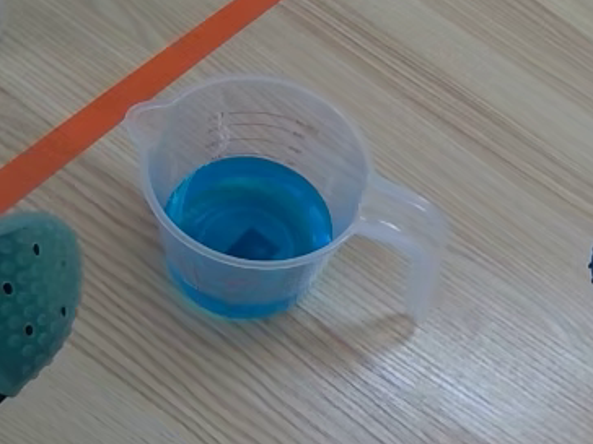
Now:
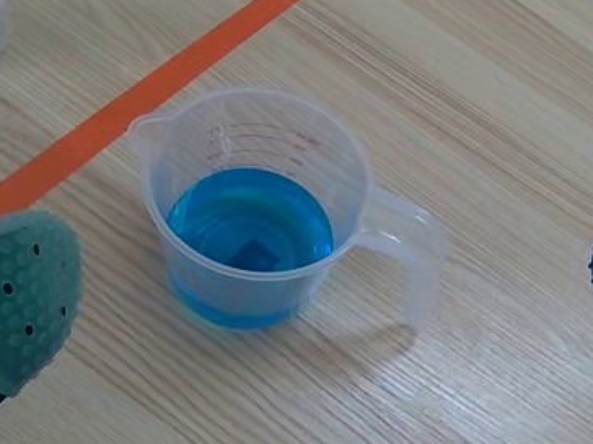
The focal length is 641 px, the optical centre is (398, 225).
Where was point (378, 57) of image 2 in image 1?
[378, 45]
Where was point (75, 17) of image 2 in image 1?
[72, 4]
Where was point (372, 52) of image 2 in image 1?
[371, 40]
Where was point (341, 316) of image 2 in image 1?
[340, 305]
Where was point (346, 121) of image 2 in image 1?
[345, 109]
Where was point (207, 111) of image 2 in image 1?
[205, 99]
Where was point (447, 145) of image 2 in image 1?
[447, 134]
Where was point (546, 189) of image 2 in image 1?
[547, 178]
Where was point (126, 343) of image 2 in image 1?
[125, 333]
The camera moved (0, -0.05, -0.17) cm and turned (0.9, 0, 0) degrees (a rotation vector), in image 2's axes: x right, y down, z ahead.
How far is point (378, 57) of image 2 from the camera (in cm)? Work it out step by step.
In image 1: (378, 45)
Lens distortion: small
Without the rotation = (378, 45) rotated by (-0.9, 0, 0) degrees = (378, 56)
Shift in y = 56 - 57 = -1 px, too small to triangulate
Estimated depth ≈ 44.0 cm
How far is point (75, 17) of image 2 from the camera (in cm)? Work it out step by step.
In image 1: (72, 4)
Lens distortion: small
Without the rotation = (72, 4) rotated by (-0.9, 0, 0) degrees = (74, 15)
Shift in y = 15 - 17 = -2 px, too small to triangulate
Estimated depth ≈ 38.4 cm
